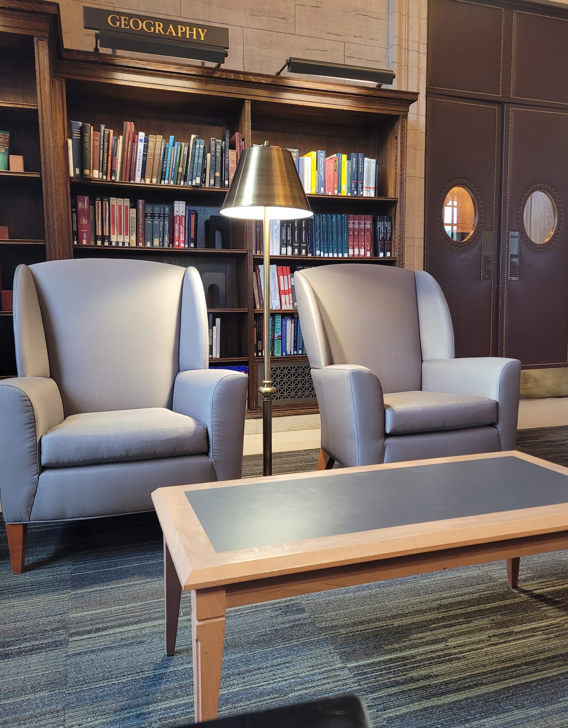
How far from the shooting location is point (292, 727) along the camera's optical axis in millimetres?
421

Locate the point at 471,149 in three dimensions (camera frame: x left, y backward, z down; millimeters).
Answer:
(-1471, -4441, -1688)

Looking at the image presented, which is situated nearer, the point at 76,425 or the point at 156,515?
the point at 76,425

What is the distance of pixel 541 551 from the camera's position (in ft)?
3.60

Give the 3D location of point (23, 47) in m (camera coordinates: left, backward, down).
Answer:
(1.38, -3.01, -1.68)

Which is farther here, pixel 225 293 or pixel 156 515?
pixel 225 293

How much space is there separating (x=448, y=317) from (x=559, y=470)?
1.36 m

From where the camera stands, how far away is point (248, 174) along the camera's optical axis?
2.04 m

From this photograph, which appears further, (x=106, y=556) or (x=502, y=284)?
(x=502, y=284)

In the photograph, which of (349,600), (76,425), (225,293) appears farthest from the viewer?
(225,293)

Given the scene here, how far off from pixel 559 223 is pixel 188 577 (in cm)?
488

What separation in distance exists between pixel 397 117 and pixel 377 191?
1.59 ft

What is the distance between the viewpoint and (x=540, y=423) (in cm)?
381

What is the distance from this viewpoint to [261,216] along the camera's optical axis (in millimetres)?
2291

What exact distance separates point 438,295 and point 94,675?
2173mm

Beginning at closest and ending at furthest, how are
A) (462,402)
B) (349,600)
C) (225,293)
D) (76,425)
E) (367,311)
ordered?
(349,600)
(76,425)
(462,402)
(367,311)
(225,293)

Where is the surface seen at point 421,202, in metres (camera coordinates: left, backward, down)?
(-1.03, -4.25, -1.22)

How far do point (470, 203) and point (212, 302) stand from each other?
2271mm

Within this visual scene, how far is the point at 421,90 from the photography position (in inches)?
163

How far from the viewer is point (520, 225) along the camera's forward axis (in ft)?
15.3

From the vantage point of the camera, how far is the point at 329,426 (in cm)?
232

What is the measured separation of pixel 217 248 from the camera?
3607 mm

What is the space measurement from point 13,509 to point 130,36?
8.88 ft
